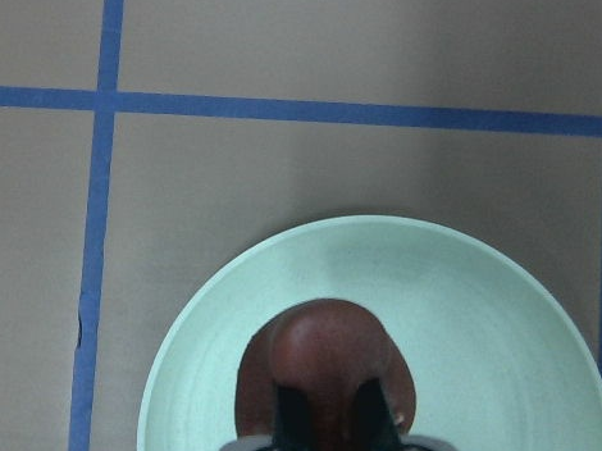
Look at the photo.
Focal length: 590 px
Tell me the distance between the surface at (566, 228) and the dark reddish-brown rounded bun at (322, 351). Give it in centimetres.

18.0

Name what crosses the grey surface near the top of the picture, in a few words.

a blue line

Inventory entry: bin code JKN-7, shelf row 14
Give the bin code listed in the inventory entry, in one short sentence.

The bin code is JKN-7.

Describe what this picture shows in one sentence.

A dark reddish-brown rounded object sits on a pale green plate, with dark gripper fingers at the bottom edge and blue lines crossing the grey surface behind.

Need depth of the surface at (427, 180) from the camera. Give it in centimetres.

28.0

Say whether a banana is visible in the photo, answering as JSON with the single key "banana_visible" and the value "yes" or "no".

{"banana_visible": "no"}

